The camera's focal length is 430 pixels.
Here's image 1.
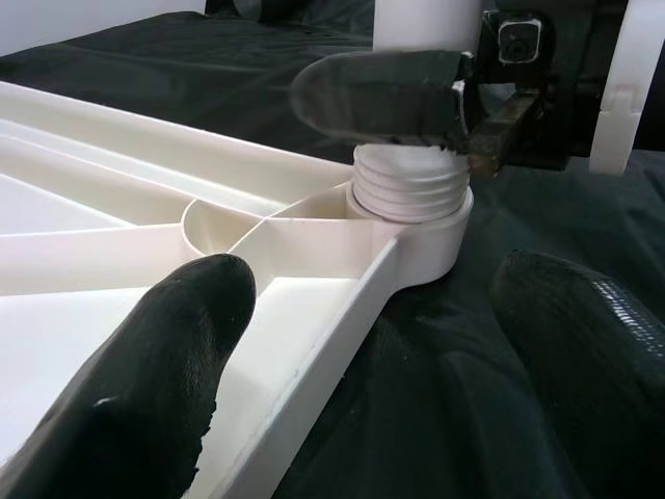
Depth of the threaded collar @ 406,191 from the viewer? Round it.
17 centimeters
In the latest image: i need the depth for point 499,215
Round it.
24 centimeters
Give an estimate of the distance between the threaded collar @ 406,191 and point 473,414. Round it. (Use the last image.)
9 centimeters
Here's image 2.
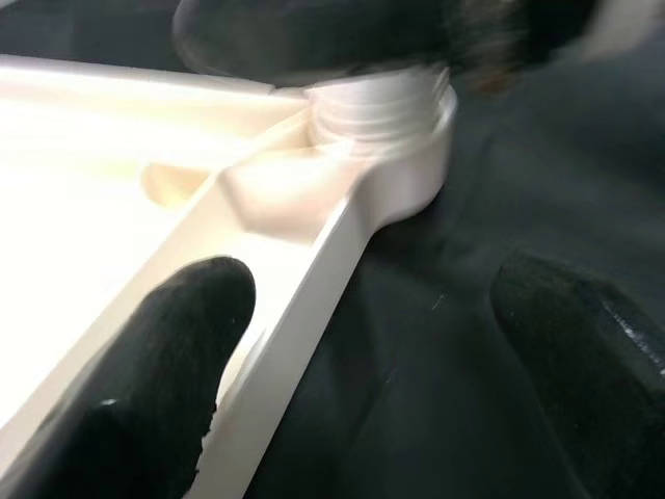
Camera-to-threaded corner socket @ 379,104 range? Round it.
14 centimeters
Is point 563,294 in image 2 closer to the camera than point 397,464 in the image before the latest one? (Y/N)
Y
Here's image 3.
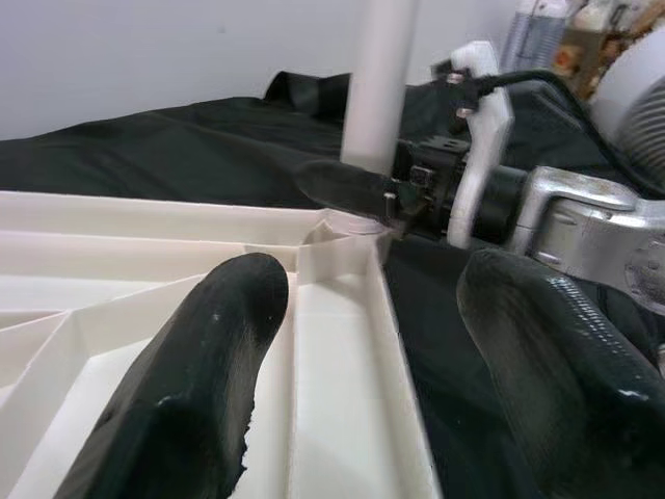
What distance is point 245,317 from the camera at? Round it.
7 centimeters
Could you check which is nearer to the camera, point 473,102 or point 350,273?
Point 473,102
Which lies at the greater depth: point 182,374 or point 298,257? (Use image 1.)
Point 298,257
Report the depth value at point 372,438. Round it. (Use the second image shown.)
12 centimeters
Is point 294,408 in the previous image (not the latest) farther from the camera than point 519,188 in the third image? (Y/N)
N
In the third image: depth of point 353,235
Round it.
30 centimeters
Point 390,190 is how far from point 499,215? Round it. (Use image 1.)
10 centimeters
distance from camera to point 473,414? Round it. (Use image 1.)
15 centimeters
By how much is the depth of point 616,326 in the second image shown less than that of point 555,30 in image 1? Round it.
6 centimeters
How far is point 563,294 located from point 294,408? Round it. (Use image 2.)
9 centimeters
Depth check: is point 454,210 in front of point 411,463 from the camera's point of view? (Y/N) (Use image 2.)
N
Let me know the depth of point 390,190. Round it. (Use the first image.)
18 centimeters
